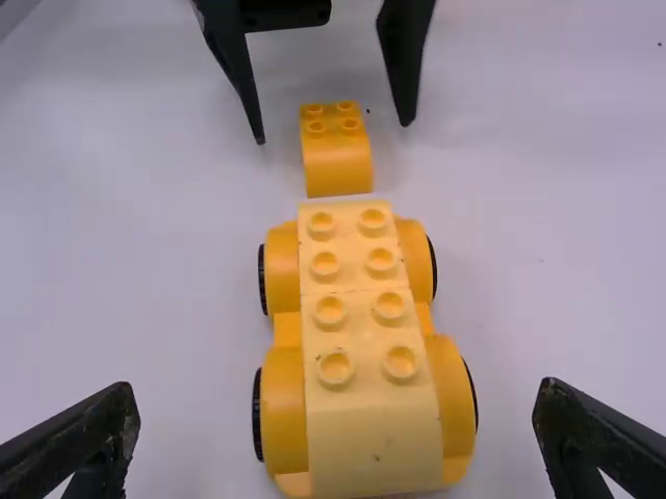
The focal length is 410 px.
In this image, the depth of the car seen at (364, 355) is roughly 0.104 meters.
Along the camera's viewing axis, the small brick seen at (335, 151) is 0.188 meters out.
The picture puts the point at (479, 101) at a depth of 0.248 meters.
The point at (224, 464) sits 0.124 meters from the camera.
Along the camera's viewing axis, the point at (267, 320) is 0.155 meters out.
